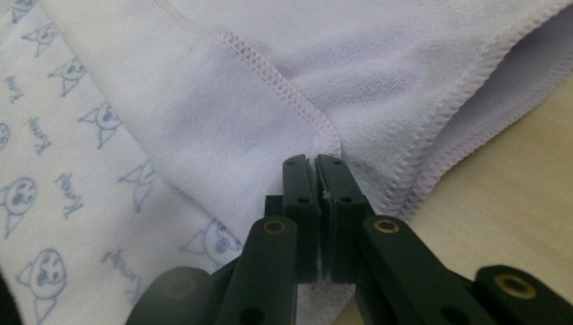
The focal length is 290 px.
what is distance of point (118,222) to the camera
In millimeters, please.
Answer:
138 mm.
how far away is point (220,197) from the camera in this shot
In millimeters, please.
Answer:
120 mm.
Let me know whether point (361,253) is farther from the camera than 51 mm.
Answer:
Yes.
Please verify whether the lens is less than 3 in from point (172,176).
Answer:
No.
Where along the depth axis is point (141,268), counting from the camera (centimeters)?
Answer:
12.1 cm.
